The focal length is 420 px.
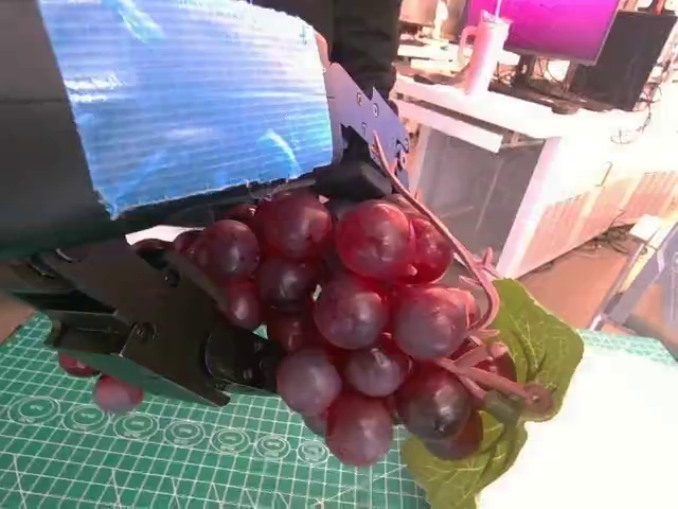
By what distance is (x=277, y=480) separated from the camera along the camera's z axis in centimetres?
24.9

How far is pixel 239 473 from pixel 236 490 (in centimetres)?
1.0

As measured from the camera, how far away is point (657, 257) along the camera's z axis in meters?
0.96

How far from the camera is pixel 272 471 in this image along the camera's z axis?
25.4cm

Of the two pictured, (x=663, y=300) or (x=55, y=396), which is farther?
(x=663, y=300)

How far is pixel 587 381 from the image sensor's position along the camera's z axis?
363 millimetres

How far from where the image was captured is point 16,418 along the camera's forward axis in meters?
0.26

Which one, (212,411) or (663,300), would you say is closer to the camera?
(212,411)

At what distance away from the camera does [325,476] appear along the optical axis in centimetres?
25.6

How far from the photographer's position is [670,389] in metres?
0.37

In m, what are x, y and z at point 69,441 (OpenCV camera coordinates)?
(-0.164, 0.113, 0.252)

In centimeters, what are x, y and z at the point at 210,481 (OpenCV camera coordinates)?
(-7.5, 13.2, 24.3)

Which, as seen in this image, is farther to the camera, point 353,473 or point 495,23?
point 495,23

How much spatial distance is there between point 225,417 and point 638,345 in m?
0.41

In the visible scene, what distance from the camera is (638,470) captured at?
0.969 ft

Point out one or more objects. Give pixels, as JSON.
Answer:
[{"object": "flat green plastic leaf", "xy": [518, 361]}]

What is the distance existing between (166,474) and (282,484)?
6.8 centimetres

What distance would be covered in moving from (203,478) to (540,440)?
238 millimetres
